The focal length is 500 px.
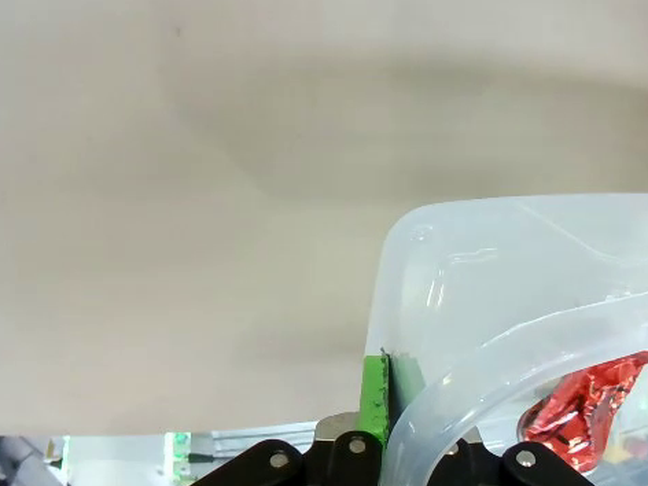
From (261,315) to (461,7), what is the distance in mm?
249

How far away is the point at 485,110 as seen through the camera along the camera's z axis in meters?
0.301

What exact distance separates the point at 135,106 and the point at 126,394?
24.2cm

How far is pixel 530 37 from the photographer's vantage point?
0.277 meters

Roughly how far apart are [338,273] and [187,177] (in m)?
0.125

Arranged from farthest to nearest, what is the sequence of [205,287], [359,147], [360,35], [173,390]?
1. [173,390]
2. [205,287]
3. [359,147]
4. [360,35]

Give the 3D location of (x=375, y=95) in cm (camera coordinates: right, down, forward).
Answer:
(3.0, -8.8, 28.8)

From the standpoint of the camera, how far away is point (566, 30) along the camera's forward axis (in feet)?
0.907

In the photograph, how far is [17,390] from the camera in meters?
0.367

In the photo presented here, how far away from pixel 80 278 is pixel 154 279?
2.16 inches

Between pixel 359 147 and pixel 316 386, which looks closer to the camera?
pixel 359 147

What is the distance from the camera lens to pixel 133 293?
0.335 metres

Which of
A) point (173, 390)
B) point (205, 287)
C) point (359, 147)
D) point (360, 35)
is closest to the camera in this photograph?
point (360, 35)

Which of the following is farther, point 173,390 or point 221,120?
point 173,390

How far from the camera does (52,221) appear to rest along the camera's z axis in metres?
0.296

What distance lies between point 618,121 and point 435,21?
164 millimetres

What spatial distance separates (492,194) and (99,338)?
310mm

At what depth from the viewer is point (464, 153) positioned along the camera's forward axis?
0.315m

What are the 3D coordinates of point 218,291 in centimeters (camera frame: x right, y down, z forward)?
(-7.4, 3.4, 34.4)

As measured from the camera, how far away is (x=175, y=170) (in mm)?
294

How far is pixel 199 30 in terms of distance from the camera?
9.97 inches

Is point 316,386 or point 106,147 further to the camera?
point 316,386

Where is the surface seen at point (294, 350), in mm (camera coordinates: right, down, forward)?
(-24, 84, 384)
